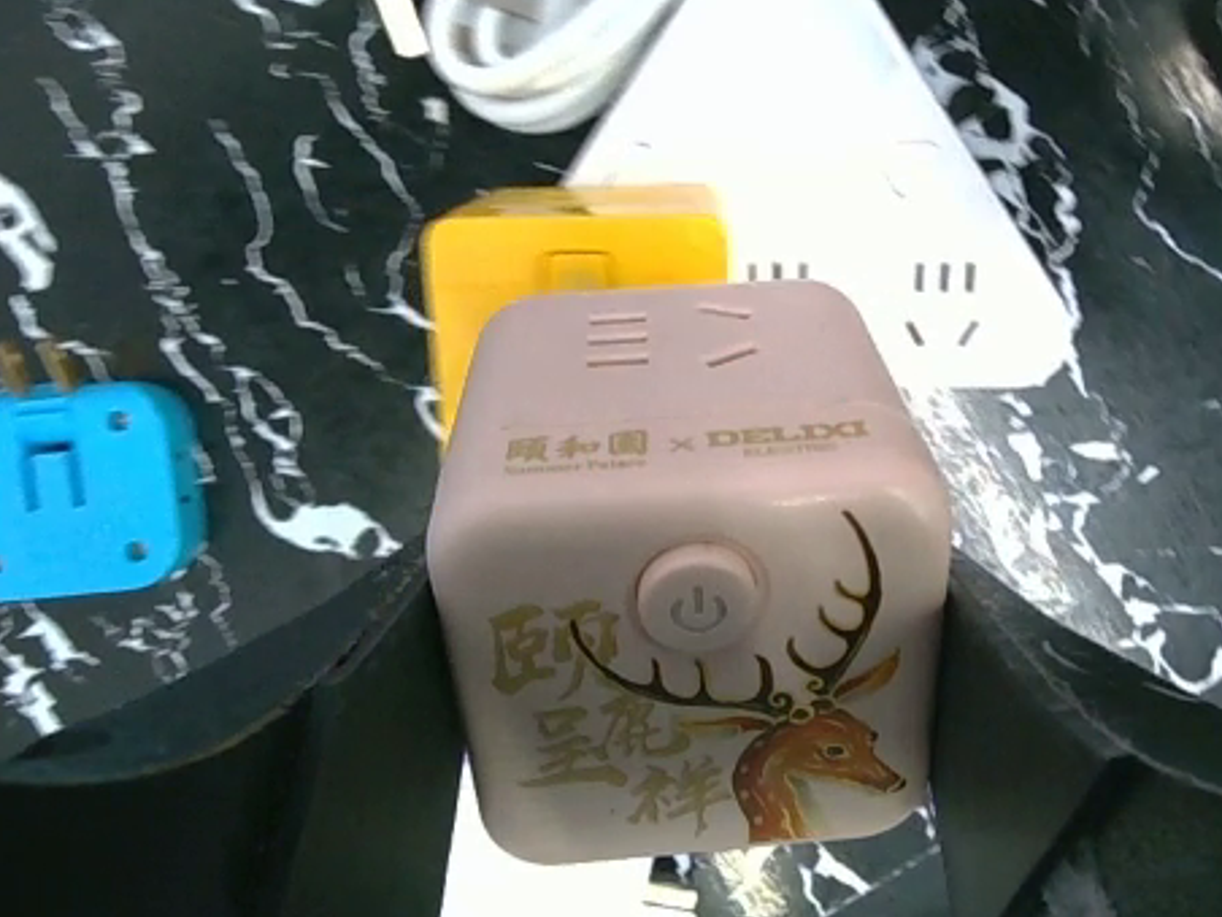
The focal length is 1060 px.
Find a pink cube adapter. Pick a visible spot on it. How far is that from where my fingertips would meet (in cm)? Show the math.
Where the fingertips would meet: at (706, 544), depth ~ 14.9 cm
Pink cube adapter: at (690, 599), depth ~ 11.1 cm
Forward = object depth - fingertip depth = 11.1 - 14.9 = -3.8 cm
Right of the fingertips ~ -0.1 cm
Down from the fingertips ~ 0.1 cm
Distance = sqrt(forward**2 + right**2 + down**2) = sqrt((-3.8)**2 + (-0.1)**2 + 0.1**2) = 3.8 cm
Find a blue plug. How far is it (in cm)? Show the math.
Pixel: (63, 493)
Edge pixels: (56, 386), (78, 596)
Size in the image = sqrt((78 - 56)**2 + (596 - 386)**2) = 211 px
Physical size ~ 5.7 cm
Depth = focal length * physical size / size in the image = 1060 * 5.7 / 211 = 28.6 cm
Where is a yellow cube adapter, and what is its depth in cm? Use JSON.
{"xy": [577, 271], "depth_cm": 20.1}
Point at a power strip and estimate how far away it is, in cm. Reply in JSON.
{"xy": [852, 155], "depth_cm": 25.5}
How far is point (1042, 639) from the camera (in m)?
0.10
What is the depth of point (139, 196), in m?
0.29
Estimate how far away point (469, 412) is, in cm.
12.3
